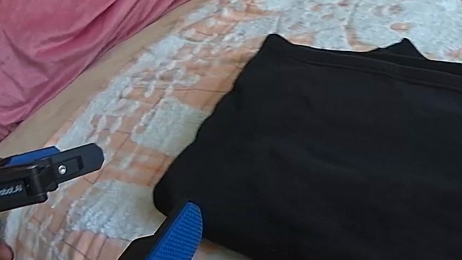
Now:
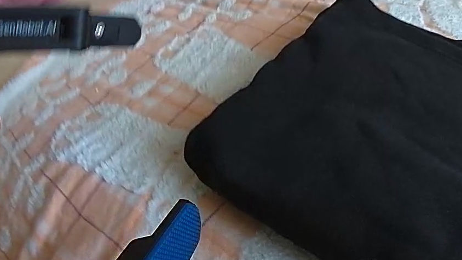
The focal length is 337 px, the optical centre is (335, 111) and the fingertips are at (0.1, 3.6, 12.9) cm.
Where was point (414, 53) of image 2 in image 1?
[326, 76]
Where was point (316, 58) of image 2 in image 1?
[239, 104]
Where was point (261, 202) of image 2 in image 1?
[209, 227]
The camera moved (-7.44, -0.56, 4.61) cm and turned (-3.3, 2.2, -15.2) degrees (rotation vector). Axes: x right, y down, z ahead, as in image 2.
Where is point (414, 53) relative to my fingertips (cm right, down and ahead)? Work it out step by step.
Same point in image 1: (326, 76)
Lens distortion: small
With the camera's turn undone = (326, 76) rotated by (3.3, -2.2, 15.2) degrees = (325, 54)
Parallax in x = 325 − 414 = -89 px
Pixels from centre = 325 − 335 = -10 px
Depth = (focal length × move right − pixels from centre × move ahead) / parallax = (337 × (-7.44) − (-10) × 4.61) / (-89) = (-2507.28 − (-46.1)) / (-89) = -2461.18 / (-89) = 27.7 cm
Right of the camera ≈ 6.7 cm
Down from the camera ≈ -4.9 cm
From the fingertips = (right, down, depth) − fingertips = (6.7, -4.9, 27.7) − (0.1, 3.6, 12.9) = (6.6, -8.5, 14.8) cm
Between the fingers? no
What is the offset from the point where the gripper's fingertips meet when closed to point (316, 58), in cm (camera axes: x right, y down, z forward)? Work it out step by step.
Same point in image 1: (239, 104)
Lens distortion: small
With the camera's turn undone = (239, 104) rotated by (3.3, -2.2, 15.2) degrees = (232, 57)
Parallax in x = 232 − 316 = -84 px
Pixels from centre = 232 − 335 = -103 px
Depth = (focal length × move right − pixels from centre × move ahead) / parallax = (337 × (-7.44) − (-103) × 4.61) / (-84) = (-2507.28 − (-474.83)) / (-84) = -2032.45 / (-84) = 24.2 cm
Right of the camera = (x − centre x) × depth / focal length = (316 − 335) × 24.2 / 337 = -1.4 cm
Down from the camera = (y − centre y) × depth / focal length = (58 − 111) × 24.2 / 337 = -3.8 cm
From the fingertips = (right, down, depth) − fingertips = (-1.4, -3.8, 24.2) − (0.1, 3.6, 12.9) = (-1.5, -7.4, 11.3) cm
Between the fingers? no
